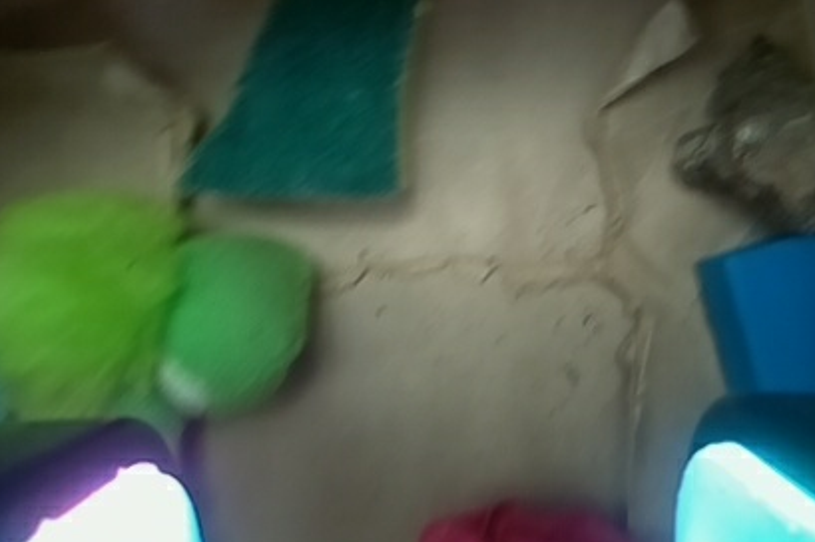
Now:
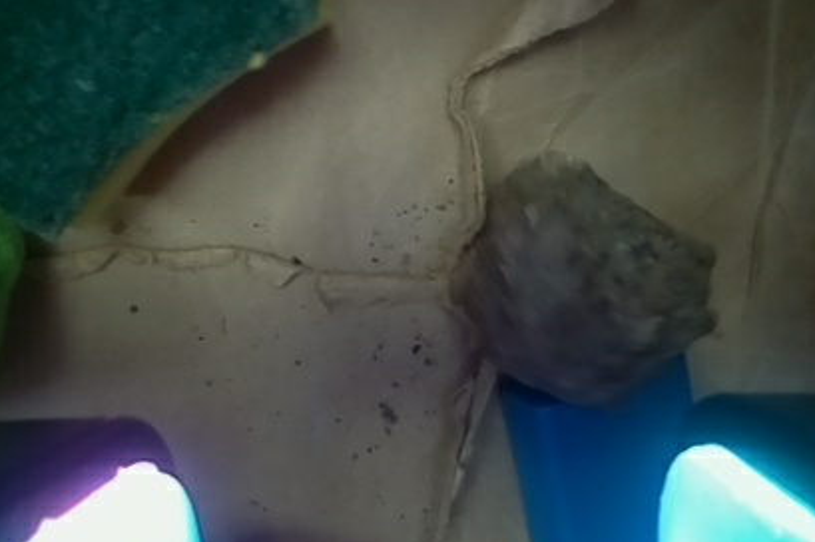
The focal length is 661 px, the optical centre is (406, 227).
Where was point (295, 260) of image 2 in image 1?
[488, 262]
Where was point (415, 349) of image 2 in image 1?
[586, 319]
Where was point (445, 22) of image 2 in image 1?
[570, 79]
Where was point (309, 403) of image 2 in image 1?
[513, 369]
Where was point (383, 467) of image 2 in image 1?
[577, 415]
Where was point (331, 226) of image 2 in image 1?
[511, 233]
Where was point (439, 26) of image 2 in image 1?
[566, 82]
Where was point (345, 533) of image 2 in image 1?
[555, 471]
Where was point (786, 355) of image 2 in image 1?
out of view
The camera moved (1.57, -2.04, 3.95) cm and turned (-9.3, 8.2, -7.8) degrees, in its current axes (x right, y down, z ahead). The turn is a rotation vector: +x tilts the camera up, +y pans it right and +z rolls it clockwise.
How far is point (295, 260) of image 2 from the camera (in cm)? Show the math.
Match in image 1: (488, 262)
Lens distortion: small
Corrected for the turn = (488, 262) rotated by (9.3, -8.2, 7.8) degrees = (395, 159)
Shift in y = 159 - 260 = -101 px
Pixels from centre = 159 - 227 = -68 px
Depth = (focal length * move down - pixels from centre * move ahead) / shift = (661 * (-2.04) - (-68) * 3.95) / (-101) = (-1348.44 - (-268.6)) / (-101) = -1079.84 / (-101) = 10.7 cm
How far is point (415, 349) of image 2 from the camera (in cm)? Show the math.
Match in image 1: (586, 319)
Lens distortion: small
Corrected for the turn = (586, 319) rotated by (9.3, -8.2, 7.8) degrees = (480, 227)
Shift in y = 227 - 349 = -122 px
Pixels from centre = 227 - 227 = 0 px
Depth = (focal length * move down - pixels from centre * move ahead) / shift = (661 * (-2.04) - 0 * 3.95) / (-122) = (-1348.44 - 0) / (-122) = -1348.44 / (-122) = 11.1 cm
